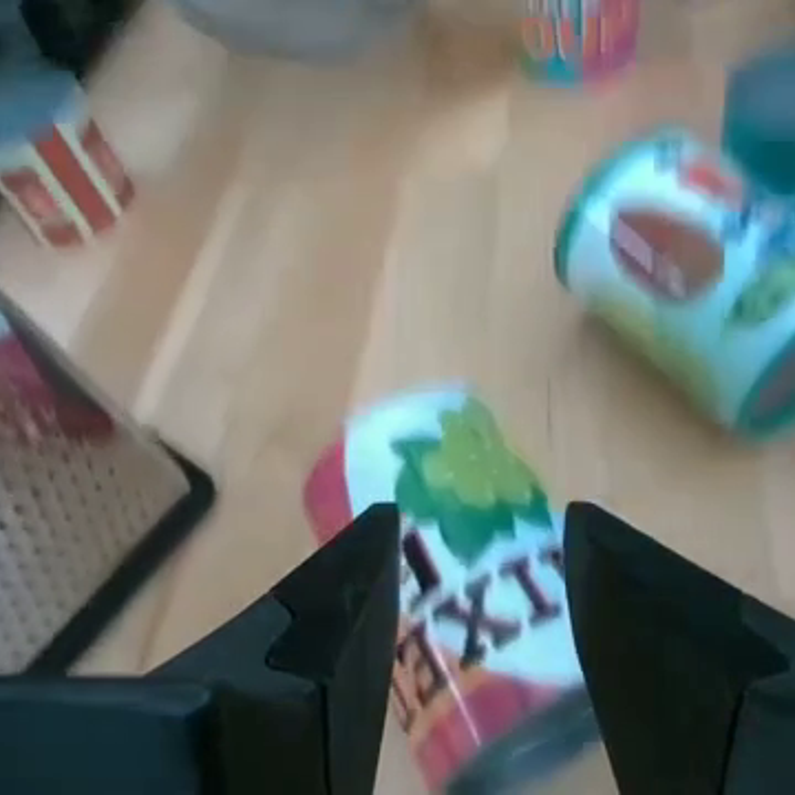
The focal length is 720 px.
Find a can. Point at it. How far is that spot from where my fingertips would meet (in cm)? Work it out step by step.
Where the fingertips would meet: at (478, 530), depth ≈ 11.0 cm
Can: at (738, 283), depth ≈ 19.3 cm
Ahead = object depth - fingertip depth = 19.3 - 11.0 = 8.3 cm
Right of the fingertips ≈ 7.8 cm
Down from the fingertips ≈ -5.2 cm
Total distance = sqrt(ahead^2 + right^2 + down^2) = sqrt(8.3^2 + 7.8^2 + (-5.2)^2) = 12.5 cm
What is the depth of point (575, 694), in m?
0.142
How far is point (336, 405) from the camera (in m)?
0.271
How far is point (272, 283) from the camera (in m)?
0.320
